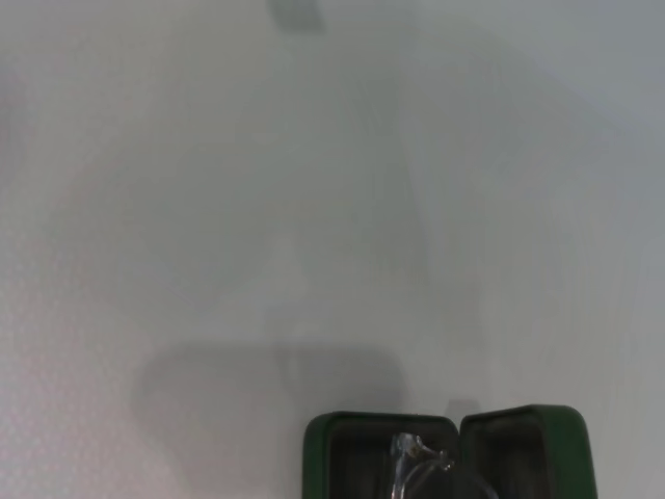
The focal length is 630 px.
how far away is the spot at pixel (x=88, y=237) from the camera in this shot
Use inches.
The depth is 8.9 in.
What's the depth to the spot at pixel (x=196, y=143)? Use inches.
The camera is 10.3 in from the spot at pixel (x=196, y=143).
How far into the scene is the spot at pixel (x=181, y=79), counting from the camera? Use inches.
Around 10.6 in.
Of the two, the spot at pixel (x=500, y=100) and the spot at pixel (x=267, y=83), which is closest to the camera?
The spot at pixel (x=267, y=83) is nearer.
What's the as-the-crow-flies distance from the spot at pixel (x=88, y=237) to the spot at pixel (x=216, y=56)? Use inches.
Somewhere around 4.2 in.
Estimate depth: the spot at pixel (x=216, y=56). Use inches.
Looks like 11.3 in.
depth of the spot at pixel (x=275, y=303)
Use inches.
It's about 10.4 in away.
